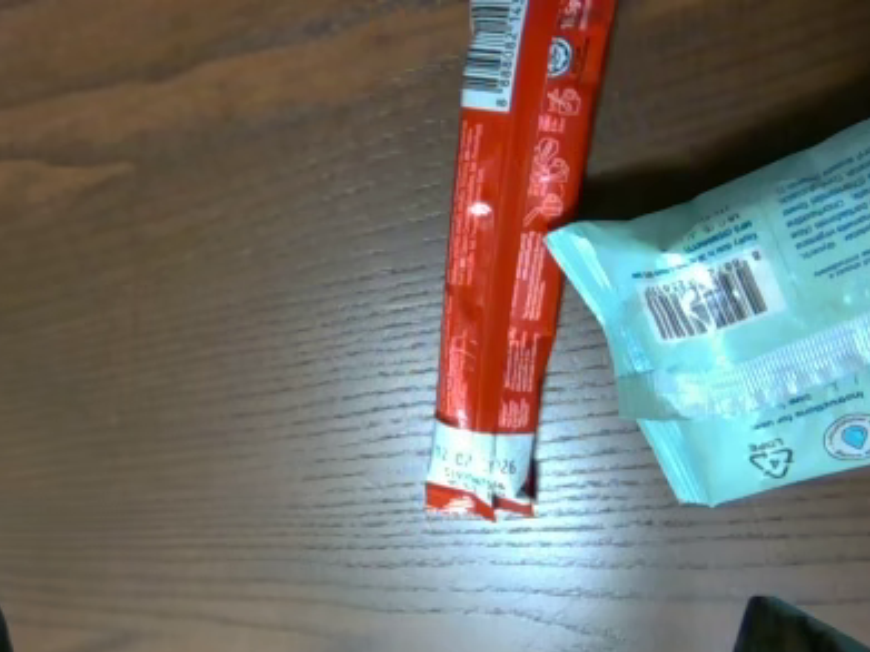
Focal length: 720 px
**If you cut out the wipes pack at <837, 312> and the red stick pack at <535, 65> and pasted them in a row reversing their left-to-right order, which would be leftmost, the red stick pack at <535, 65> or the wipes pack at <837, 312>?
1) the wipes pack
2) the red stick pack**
1) the wipes pack

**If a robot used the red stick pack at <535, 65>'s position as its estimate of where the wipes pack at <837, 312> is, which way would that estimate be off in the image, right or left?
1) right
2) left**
2) left

